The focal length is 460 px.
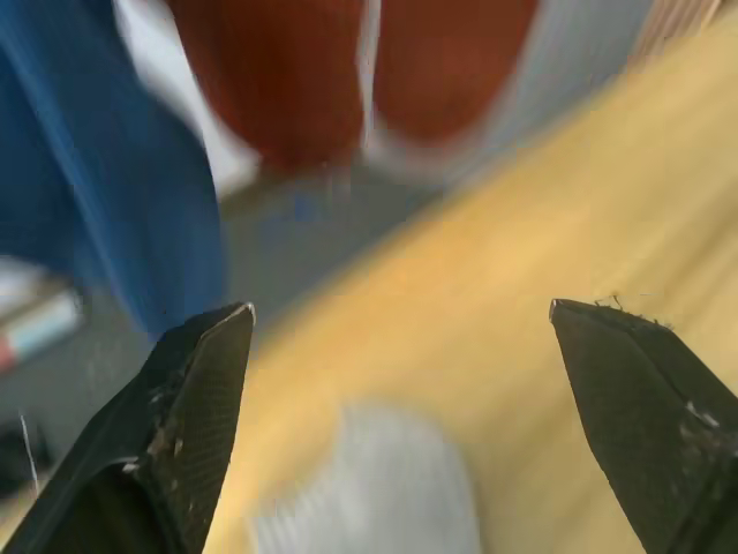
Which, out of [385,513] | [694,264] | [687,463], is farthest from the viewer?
[694,264]

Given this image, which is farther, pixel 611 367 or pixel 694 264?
pixel 694 264

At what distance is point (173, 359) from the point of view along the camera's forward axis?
6.9 cm

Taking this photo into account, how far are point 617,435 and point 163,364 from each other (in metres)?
0.076

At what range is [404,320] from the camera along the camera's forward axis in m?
0.216

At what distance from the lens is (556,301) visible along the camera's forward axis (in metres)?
0.105

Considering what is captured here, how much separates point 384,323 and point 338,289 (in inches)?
1.24

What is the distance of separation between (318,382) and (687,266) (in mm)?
188

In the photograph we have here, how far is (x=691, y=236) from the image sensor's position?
0.229 meters

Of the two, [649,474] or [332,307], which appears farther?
[332,307]

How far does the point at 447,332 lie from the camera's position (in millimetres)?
210

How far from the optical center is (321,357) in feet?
0.675

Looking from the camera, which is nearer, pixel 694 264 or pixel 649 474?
pixel 649 474

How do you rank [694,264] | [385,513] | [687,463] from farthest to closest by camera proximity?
[694,264], [385,513], [687,463]

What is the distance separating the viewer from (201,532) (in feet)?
0.223

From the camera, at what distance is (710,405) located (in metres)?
0.060

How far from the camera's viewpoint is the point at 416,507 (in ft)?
0.529

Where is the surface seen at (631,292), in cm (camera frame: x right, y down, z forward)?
(12.8, 1.0, 21.5)

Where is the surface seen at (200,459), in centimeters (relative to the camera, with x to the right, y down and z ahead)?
(-2.5, 2.8, 6.8)

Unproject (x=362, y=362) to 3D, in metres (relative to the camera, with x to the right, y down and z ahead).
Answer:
(-0.001, 0.040, 0.203)

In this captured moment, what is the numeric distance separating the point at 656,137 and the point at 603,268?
10.5 cm

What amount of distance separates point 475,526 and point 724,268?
17.6cm

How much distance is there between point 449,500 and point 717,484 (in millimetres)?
121
